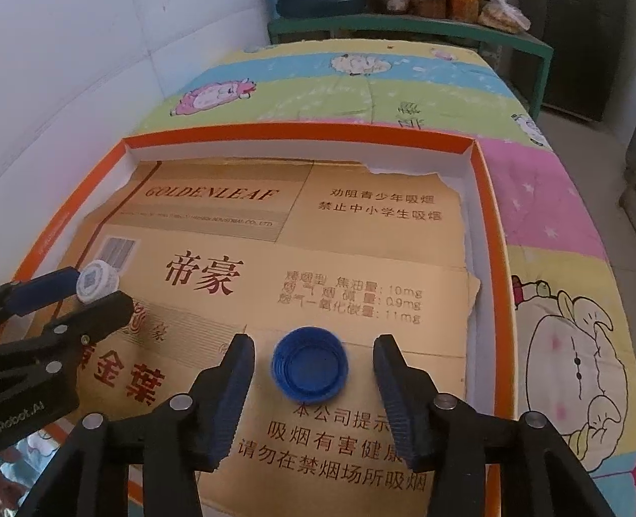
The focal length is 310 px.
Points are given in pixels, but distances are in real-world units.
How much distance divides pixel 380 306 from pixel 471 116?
0.237 meters

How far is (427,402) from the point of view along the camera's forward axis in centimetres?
7.9

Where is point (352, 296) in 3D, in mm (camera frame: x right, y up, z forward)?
(17, -18, 147)

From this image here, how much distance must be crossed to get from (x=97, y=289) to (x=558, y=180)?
34.5cm

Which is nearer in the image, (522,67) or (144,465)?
(144,465)

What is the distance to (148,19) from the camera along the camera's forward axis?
31.0 cm

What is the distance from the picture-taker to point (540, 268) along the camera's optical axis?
150 mm

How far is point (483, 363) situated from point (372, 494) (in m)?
0.071

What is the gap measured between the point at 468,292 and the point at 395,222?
5.8 centimetres

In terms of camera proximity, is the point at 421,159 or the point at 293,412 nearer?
the point at 293,412

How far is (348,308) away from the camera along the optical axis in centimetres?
14.4

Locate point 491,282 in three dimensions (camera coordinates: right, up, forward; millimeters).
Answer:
(79, -11, 127)

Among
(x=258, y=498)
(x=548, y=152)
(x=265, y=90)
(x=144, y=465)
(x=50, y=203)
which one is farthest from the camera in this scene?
(x=265, y=90)

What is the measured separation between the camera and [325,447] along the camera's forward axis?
0.109m

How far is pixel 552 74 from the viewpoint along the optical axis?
3.789 ft

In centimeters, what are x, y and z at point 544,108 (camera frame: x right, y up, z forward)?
(138.1, 91.3, 136.2)

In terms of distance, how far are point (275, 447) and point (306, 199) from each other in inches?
5.59

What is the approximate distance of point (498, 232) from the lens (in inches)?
5.00

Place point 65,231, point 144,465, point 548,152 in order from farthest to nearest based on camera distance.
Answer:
point 548,152, point 65,231, point 144,465

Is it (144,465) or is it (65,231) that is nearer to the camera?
(144,465)

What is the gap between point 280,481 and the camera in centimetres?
10.1

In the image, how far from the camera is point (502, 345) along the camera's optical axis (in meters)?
0.103

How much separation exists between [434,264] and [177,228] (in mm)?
156
